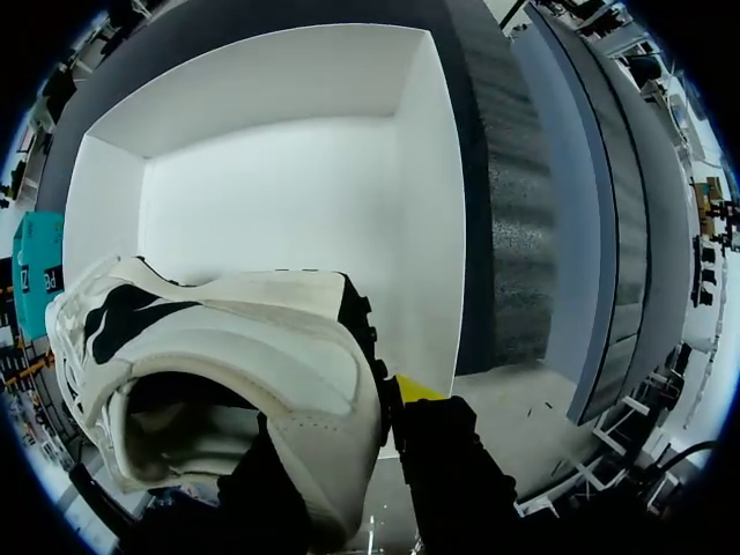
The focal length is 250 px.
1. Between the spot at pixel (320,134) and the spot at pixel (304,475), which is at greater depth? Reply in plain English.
That's the spot at pixel (320,134).
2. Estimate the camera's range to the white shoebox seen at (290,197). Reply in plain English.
It's about 24.4 centimetres away.
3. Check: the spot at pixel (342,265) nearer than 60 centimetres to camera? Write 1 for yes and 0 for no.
1
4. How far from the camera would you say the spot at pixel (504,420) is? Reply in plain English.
Maybe 119.6 centimetres.
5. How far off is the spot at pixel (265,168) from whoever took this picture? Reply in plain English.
About 23.8 centimetres.
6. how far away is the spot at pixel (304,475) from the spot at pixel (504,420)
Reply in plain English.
166.3 centimetres or so.
